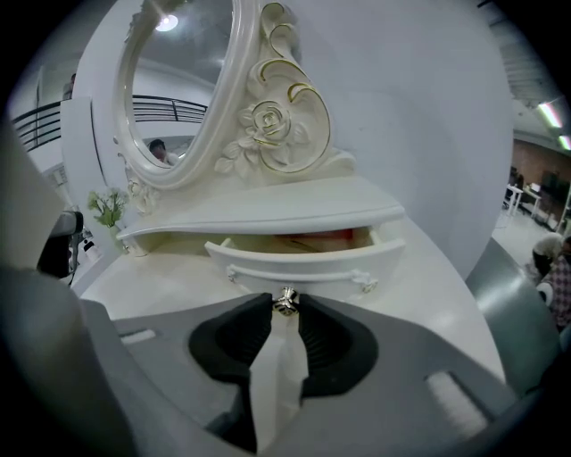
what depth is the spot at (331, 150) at Around 183 millimetres
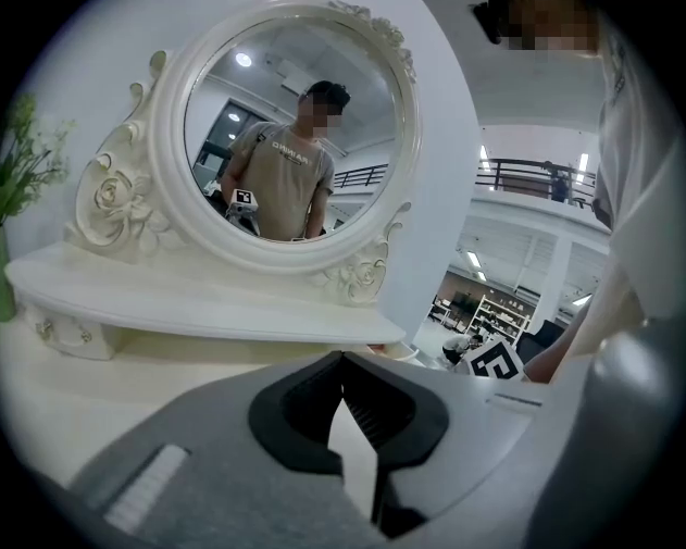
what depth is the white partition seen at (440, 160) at Around 463 millimetres
